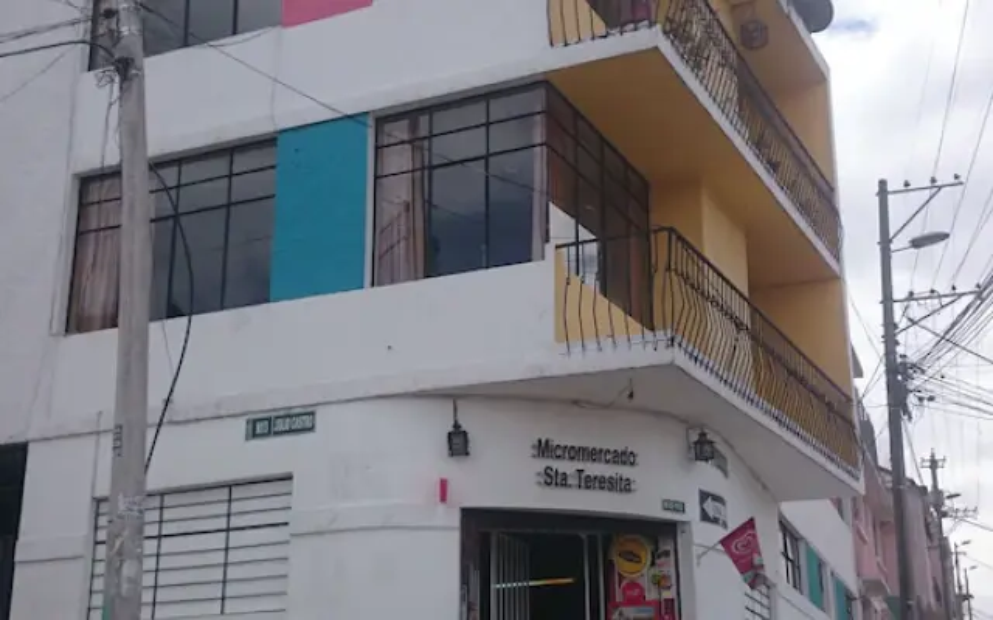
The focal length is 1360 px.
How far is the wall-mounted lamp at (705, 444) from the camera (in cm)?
1364.1
